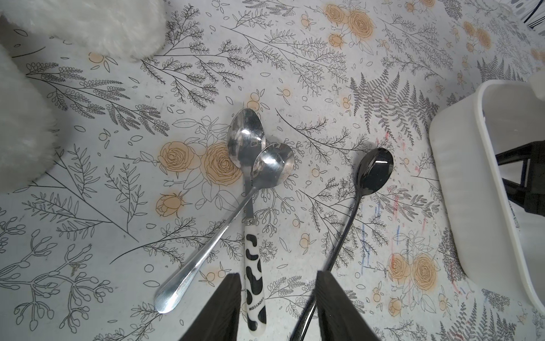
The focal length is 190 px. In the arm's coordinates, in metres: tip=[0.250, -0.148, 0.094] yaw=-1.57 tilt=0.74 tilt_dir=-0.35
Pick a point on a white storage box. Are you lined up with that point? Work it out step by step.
White storage box: pixel (500, 250)
Where the gripper would land if it went straight down: (249, 253)
Gap right in the picture ~ 0.257 m
Gap up in the picture ~ -0.003 m
Picture right, in the arm's axes = (cos(yaw), sin(yaw)) = (cos(-1.57), sin(-1.57)) = (0.001, -1.000)
Picture up, in the arm's axes = (-sin(yaw), cos(yaw)) = (1.000, 0.001)
Move = gap right * picture right + gap up * picture up = 0.257 * (0.001, -1.000) + (-0.003) * (1.000, 0.001) = (-0.003, -0.257) m
New position = tip + move = (0.250, -0.148) + (-0.003, -0.257) = (0.247, -0.405) m
Distance to move = sqrt((-0.003)**2 + (-0.257)**2) = 0.257 m
Lined up (within 0.02 m)? 0.257 >= 0.02, so no
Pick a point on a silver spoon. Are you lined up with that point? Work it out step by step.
Silver spoon: pixel (273, 165)
Where the gripper would land if it went straight down: (249, 253)
Gap right in the picture ~ 0.016 m
Gap up in the picture ~ 0.071 m
Picture right, in the arm's axes = (cos(yaw), sin(yaw)) = (cos(-1.57), sin(-1.57)) = (0.001, -1.000)
Picture up, in the arm's axes = (-sin(yaw), cos(yaw)) = (1.000, 0.001)
Move = gap right * picture right + gap up * picture up = 0.016 * (0.001, -1.000) + 0.071 * (1.000, 0.001) = (0.071, -0.016) m
New position = tip + move = (0.250, -0.148) + (0.071, -0.016) = (0.321, -0.164) m
Distance to move = sqrt(0.071**2 + (-0.016)**2) = 0.073 m
Lined up (within 0.02 m)? 0.073 >= 0.02, so no
